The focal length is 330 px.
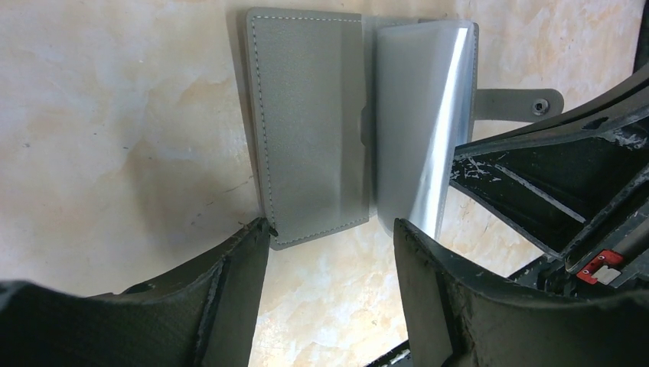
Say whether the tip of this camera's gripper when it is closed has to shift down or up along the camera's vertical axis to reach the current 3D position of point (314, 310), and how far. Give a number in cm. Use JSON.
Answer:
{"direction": "down", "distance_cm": 5.1}

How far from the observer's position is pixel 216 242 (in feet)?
0.466

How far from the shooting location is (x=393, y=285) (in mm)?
220

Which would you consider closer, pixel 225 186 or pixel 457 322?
pixel 457 322

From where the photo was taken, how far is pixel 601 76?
362 mm

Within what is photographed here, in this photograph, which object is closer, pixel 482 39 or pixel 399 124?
pixel 399 124

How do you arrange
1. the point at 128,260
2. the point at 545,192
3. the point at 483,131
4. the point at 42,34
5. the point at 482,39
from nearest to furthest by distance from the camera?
the point at 42,34
the point at 128,260
the point at 545,192
the point at 482,39
the point at 483,131

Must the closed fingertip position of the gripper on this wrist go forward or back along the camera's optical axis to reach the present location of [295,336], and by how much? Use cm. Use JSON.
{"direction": "forward", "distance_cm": 2.9}

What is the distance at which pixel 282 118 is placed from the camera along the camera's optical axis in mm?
144

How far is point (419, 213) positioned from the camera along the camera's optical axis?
0.164m

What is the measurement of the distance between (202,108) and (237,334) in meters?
0.083

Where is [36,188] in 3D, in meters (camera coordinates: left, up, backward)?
(0.093, -0.002, -0.103)

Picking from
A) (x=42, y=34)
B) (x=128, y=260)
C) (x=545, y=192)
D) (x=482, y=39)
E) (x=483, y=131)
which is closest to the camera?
(x=42, y=34)

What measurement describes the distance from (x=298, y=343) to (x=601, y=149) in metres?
0.173

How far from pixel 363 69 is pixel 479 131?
0.404 ft

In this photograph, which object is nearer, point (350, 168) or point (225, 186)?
point (225, 186)

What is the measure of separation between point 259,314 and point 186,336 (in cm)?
10.2

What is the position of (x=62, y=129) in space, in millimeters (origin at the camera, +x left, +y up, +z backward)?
(85, 17, -104)

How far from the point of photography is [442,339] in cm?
8.4

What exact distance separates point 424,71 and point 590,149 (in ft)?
0.262

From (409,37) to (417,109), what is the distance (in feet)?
0.107

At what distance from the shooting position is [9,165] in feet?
0.324

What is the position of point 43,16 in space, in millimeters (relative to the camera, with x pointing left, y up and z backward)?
(85, 49, -97)

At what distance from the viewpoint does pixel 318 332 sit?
0.618ft

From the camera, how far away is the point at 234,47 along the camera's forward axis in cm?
13.0

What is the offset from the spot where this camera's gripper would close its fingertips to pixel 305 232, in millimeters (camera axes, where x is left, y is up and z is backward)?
(12, -5, -16)

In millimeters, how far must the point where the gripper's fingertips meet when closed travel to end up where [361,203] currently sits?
38
